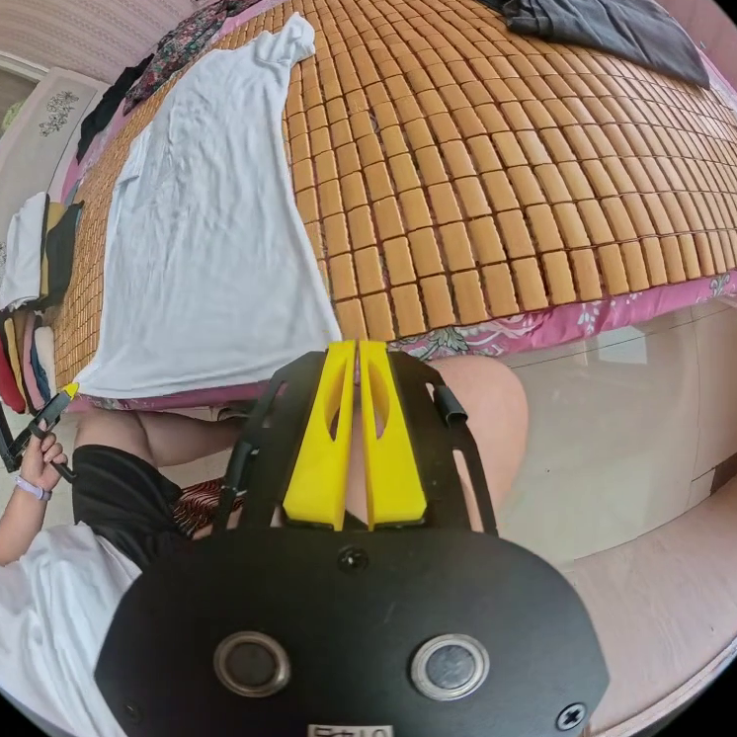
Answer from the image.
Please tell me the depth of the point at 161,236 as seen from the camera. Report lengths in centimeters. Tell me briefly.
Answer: Estimated at 31 cm.
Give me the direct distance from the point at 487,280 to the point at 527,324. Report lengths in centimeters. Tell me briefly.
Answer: Roughly 5 cm.
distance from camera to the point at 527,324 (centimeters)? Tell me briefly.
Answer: Roughly 20 cm from the viewpoint.
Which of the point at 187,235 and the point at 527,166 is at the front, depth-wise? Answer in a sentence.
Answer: It looks like the point at 527,166 is nearer.
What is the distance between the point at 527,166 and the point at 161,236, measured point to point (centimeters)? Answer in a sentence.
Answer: My estimate is 47 cm.
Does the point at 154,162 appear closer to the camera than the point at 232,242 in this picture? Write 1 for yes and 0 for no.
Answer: 0
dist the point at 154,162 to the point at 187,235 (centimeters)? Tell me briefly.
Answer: 27 cm or so.
